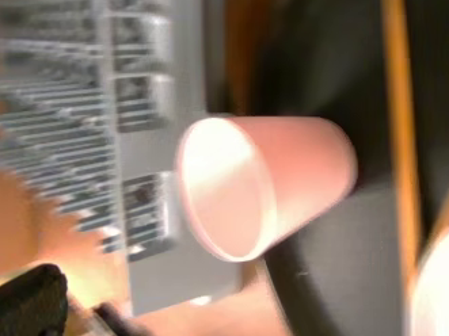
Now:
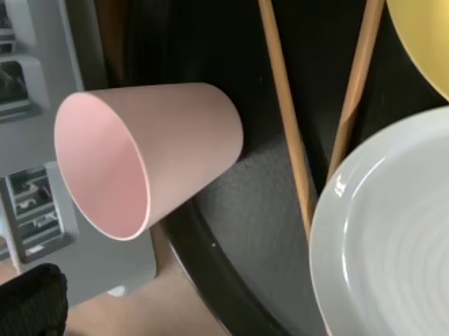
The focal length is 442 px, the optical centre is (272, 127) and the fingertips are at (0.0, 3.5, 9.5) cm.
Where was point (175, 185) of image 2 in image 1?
[287, 215]
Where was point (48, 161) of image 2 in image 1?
[164, 171]
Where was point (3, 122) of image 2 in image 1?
[133, 130]
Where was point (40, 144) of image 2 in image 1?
[161, 154]
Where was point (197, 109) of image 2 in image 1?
[319, 144]
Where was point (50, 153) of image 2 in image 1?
[168, 163]
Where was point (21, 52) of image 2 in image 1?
[158, 68]
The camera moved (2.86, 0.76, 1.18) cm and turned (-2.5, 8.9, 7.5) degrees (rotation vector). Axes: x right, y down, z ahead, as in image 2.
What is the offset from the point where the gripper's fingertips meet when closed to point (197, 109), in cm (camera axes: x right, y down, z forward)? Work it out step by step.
In image 1: (319, 144)
Lens distortion: small
Corrected for the turn = (319, 144) rotated by (2.5, -8.9, -7.5) degrees = (251, 123)
Disparity in x = 251 - 197 = 54 px
Pixels from centre = 251 - 272 = -21 px
Depth = (focal length * move right - pixels from centre * move ahead) / disparity = (442 * 2.86 - (-21) * 1.18) / 54 = (1264.12 - (-24.78)) / 54 = 1288.9 / 54 = 23.9 cm
Right of the camera = (x - centre x) * depth / focal length = (197 - 272) * 23.9 / 442 = -4.1 cm
Down from the camera = (y - centre y) * depth / focal length = (109 - 127) * 23.9 / 442 = -1.0 cm
From the fingertips = (right, down, depth) - fingertips = (-4.1, -1.0, 23.9) - (0.0, 3.5, 9.5) = (-4.1, -4.5, 14.4) cm
Between the fingers? no
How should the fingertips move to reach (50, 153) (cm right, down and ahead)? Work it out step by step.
In image 1: (168, 163)
Lens distortion: small
Corrected for the turn = (168, 163) rotated by (2.5, -8.9, -7.5) degrees = (98, 163)
Disparity in x = 98 - 50 = 48 px
Pixels from centre = 98 - 272 = -174 px
Depth = (focal length * move right - pixels from centre * move ahead) / disparity = (442 * 2.86 - (-174) * 1.18) / 48 = (1264.12 - (-205.32)) / 48 = 1469.44 / 48 = 30.6 cm
Right of the camera = (x - centre x) * depth / focal length = (50 - 272) * 30.6 / 442 = -15.4 cm
Down from the camera = (y - centre y) * depth / focal length = (153 - 127) * 30.6 / 442 = 1.8 cm
From the fingertips = (right, down, depth) - fingertips = (-15.4, 1.8, 30.6) - (0.0, 3.5, 9.5) = (-15.4, -1.7, 21.1) cm
Between the fingers? no
